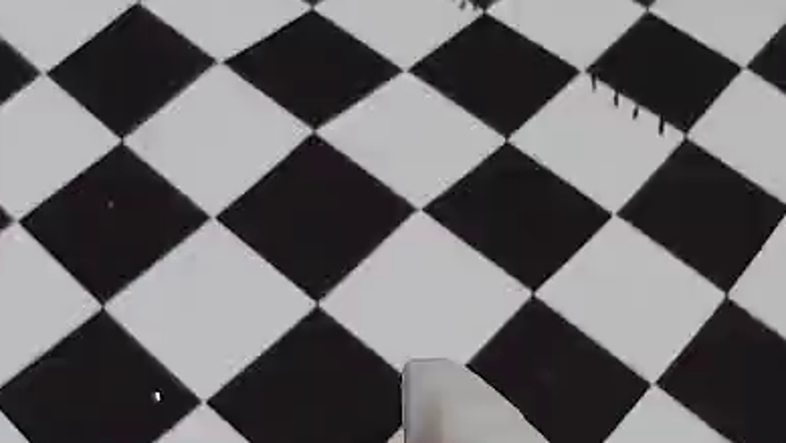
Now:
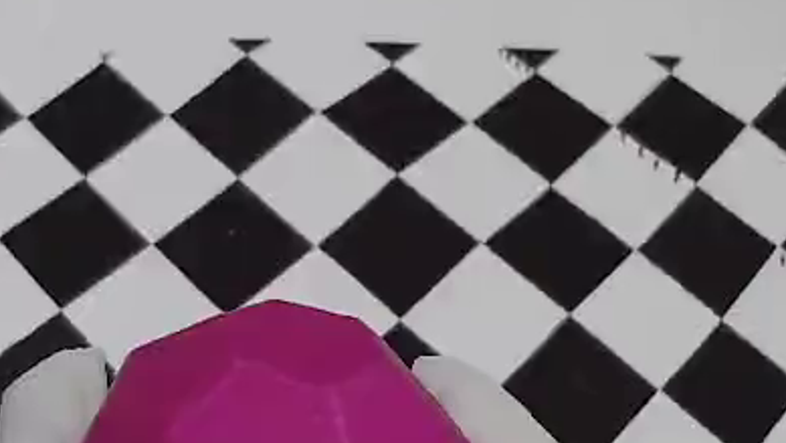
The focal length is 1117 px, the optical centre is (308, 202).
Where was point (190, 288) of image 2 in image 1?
[60, 271]
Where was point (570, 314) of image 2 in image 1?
[535, 293]
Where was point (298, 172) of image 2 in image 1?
[194, 133]
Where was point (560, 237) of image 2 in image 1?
[520, 201]
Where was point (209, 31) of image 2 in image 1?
out of view
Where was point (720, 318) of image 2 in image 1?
[725, 294]
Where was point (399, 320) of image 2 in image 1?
[316, 305]
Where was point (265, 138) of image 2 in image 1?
[157, 95]
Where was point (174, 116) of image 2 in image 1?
[51, 73]
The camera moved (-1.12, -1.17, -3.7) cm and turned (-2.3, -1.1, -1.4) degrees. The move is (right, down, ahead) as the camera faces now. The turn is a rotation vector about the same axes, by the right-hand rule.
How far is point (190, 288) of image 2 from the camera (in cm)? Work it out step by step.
In image 1: (60, 271)
Lens distortion: small
Corrected for the turn = (60, 271) rotated by (2.3, 1.1, 1.4) degrees = (82, 220)
Parallax in x = 82 − 190 = -108 px
Pixels from centre = 82 − 308 = -226 px
Depth = (focal length × move right − pixels from centre × move ahead) / parallax = (1117 × (-1.12) − (-226) × (-3.7)) / (-108) = (-1251.04 − 836.2) / (-108) = -2087.24 / (-108) = 19.3 cm
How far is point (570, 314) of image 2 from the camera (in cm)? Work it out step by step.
In image 1: (535, 293)
Lens distortion: too large to triangulate
Depth by eye ≈ 18.0 cm
